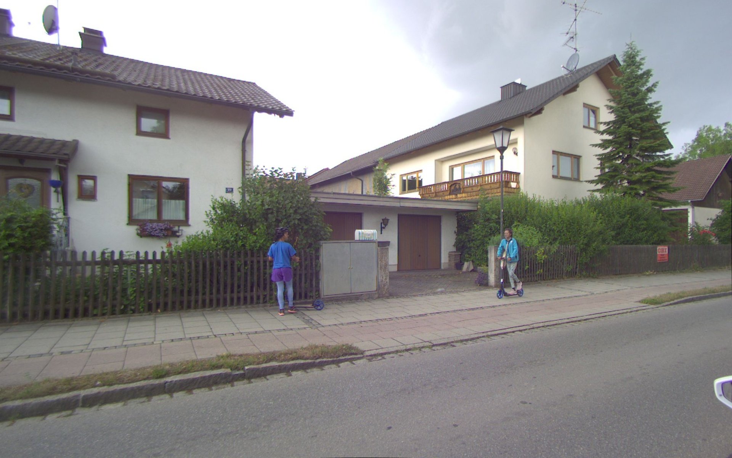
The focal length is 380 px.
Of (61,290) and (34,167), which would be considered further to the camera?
(34,167)

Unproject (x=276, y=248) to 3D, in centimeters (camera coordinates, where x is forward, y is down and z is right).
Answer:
(655, 28, -160)

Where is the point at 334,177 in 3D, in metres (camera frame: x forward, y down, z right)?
(35.62, -4.92, -3.28)

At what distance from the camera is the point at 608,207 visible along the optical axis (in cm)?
1533

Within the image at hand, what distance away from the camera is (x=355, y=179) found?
105 ft

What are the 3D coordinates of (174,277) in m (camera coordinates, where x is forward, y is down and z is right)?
(6.68, 0.78, -3.45)

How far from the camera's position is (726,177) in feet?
121

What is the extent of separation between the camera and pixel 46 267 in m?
5.58

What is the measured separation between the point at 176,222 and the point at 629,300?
11420 mm

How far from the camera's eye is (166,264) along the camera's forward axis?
6.66 m

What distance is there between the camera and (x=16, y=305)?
544 cm

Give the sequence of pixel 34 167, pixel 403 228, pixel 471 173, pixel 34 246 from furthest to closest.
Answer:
1. pixel 471 173
2. pixel 403 228
3. pixel 34 167
4. pixel 34 246

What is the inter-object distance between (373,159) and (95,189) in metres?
19.6

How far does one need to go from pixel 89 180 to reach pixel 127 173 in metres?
0.84

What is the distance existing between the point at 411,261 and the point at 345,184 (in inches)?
730

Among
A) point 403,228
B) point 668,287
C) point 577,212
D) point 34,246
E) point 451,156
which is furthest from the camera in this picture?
point 451,156

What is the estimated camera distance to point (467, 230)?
1652 cm

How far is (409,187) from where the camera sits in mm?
25295

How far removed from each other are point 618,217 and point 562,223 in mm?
4154

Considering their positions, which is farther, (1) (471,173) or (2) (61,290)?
(1) (471,173)

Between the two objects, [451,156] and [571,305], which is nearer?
[571,305]

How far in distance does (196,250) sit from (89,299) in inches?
66.5

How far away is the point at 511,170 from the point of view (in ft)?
58.0
